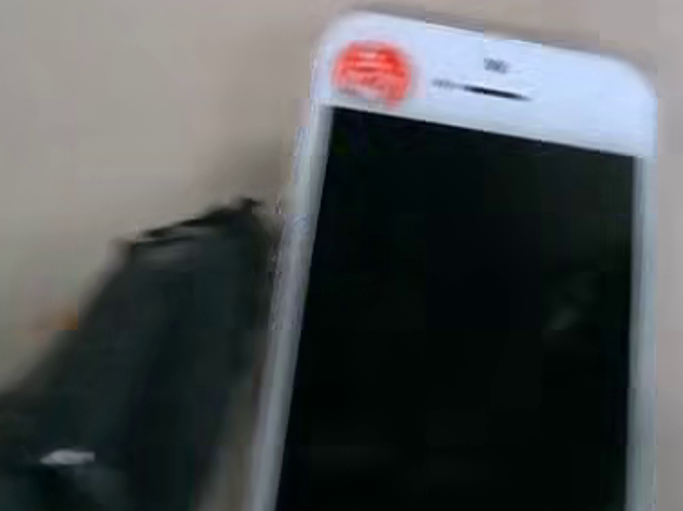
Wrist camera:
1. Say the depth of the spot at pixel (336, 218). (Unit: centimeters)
9.9 cm or so.
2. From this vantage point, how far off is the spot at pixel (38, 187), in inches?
4.2 in from the camera.
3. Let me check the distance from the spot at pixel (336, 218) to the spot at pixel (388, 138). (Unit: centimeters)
It comes to 1.5 cm.
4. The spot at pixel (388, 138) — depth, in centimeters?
Approximately 10.4 cm.
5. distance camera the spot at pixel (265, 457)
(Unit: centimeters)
9.5 cm from the camera.
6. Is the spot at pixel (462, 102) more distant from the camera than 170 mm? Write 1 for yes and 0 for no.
0
